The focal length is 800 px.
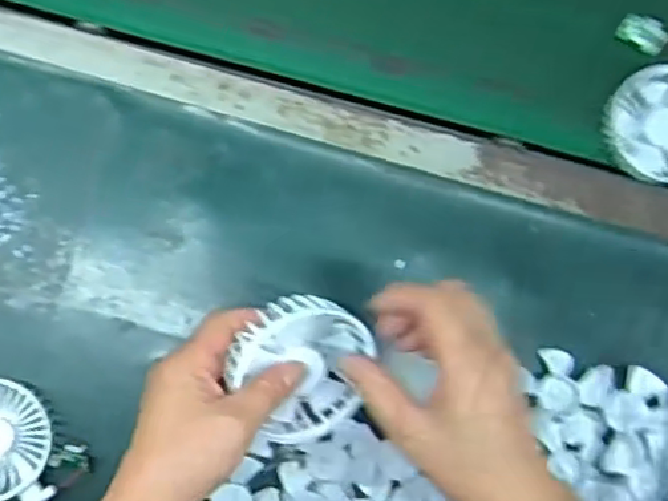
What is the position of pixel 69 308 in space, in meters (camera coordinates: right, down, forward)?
(-0.208, 0.046, 0.615)

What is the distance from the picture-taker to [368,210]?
650 millimetres

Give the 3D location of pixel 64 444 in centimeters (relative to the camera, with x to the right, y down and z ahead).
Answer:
(-20.8, 15.0, 59.8)

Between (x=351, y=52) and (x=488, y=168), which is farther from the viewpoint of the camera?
(x=351, y=52)

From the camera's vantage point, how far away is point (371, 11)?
799 millimetres

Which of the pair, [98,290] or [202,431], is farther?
[98,290]

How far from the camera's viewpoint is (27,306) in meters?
0.61

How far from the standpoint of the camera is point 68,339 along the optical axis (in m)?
0.61

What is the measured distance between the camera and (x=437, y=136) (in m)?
0.67

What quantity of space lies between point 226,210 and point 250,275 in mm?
57

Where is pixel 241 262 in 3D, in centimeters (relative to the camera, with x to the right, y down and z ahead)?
(-7.7, 1.0, 65.5)

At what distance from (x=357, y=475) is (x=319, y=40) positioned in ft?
1.39

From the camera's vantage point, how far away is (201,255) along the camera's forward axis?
651mm

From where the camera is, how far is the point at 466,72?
76.9cm

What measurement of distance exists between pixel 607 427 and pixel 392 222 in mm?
229

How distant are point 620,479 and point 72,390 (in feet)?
1.41

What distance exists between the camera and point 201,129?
638 mm

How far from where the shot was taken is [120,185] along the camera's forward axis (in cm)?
64.1

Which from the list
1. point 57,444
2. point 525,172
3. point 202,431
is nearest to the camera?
point 202,431

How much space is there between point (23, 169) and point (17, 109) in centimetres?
4.7

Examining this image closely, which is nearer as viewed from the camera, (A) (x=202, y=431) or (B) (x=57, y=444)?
(A) (x=202, y=431)

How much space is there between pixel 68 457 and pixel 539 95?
506 millimetres

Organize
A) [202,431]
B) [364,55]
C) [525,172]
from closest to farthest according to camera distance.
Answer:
[202,431] → [525,172] → [364,55]
